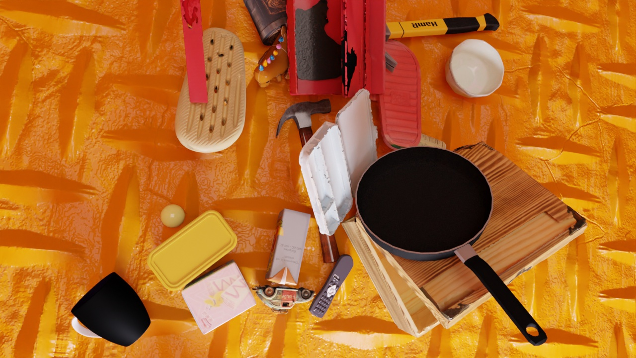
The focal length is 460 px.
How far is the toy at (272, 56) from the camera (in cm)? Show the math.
Opposite edges: (286, 30), (254, 77)
Physical span ~ 10.2 cm
Apparent span = sqrt((286 - 254)**2 + (77 - 30)**2) = 57 px
Distance from the camera = focal length * physical span / apparent span = 460 * 10.2 / 57 = 82.3 cm
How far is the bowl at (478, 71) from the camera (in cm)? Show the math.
Opposite edges: (445, 68), (504, 68)
Physical span ~ 11.9 cm
Apparent span = 504 - 445 = 59 px
Distance from the camera = focal length * physical span / apparent span = 460 * 11.9 / 59 = 92.8 cm
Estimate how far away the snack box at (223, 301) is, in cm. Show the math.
Opposite edges: (190, 312), (246, 282)
Physical span ~ 10.5 cm
Apparent span = sqrt((246 - 190)**2 + (312 - 282)**2) = 64 px
Distance from the camera = focal length * physical span / apparent span = 460 * 10.5 / 64 = 75.5 cm
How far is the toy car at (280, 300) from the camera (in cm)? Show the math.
Opposite edges: (252, 288), (315, 293)
Physical span ~ 11.1 cm
Apparent span = sqrt((315 - 252)**2 + (293 - 288)**2) = 63 px
Distance from the camera = focal length * physical span / apparent span = 460 * 11.1 / 63 = 81.0 cm
